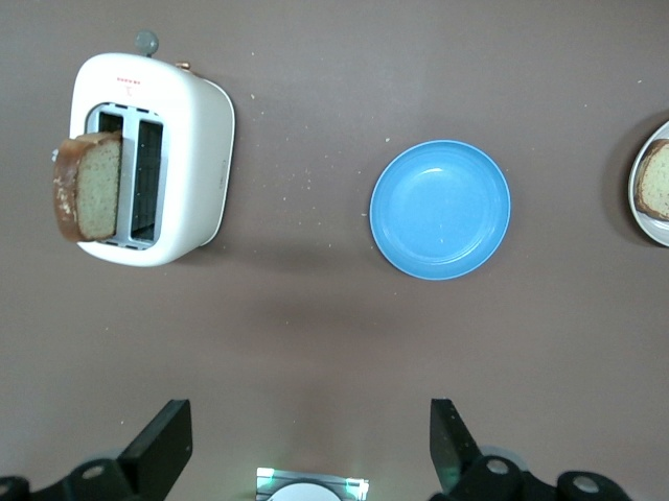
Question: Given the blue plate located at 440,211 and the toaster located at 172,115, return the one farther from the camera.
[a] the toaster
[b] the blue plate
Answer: b

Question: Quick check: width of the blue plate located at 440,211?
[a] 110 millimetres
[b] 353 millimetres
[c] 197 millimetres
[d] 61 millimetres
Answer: c

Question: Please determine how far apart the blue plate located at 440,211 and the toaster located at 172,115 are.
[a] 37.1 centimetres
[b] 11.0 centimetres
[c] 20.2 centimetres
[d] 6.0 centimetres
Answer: a

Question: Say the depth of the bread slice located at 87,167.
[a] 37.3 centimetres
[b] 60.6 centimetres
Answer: a

